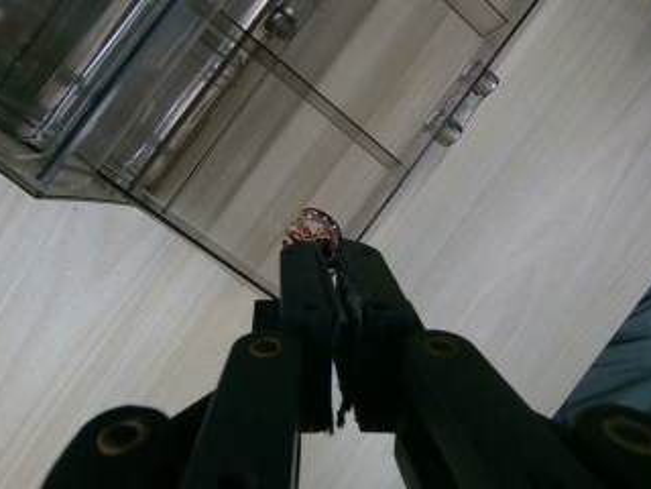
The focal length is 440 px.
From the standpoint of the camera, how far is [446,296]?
0.239 meters

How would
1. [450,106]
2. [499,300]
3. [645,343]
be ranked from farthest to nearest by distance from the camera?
1. [645,343]
2. [499,300]
3. [450,106]

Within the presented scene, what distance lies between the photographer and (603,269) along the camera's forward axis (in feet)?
0.825

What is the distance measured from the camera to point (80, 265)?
0.209 metres

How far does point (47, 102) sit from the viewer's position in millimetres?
202

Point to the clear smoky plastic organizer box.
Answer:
[196,113]

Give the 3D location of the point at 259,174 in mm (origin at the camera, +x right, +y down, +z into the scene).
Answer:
(-33, -35, 219)

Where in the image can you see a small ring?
(314, 225)

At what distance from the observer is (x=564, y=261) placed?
24.7cm

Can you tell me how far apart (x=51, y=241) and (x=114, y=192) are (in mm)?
78

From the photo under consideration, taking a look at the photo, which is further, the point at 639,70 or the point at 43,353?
the point at 639,70

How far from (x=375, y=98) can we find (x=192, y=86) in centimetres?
9.1

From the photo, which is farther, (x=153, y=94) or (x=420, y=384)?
(x=153, y=94)

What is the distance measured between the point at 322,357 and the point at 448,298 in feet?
0.565

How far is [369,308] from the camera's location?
8.1 cm

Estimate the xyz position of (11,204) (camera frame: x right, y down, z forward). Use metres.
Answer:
(-0.153, -0.019, 0.202)

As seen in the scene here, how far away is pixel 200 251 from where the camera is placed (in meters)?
0.218

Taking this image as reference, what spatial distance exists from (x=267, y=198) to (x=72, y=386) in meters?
0.137

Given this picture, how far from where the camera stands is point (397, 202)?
232mm
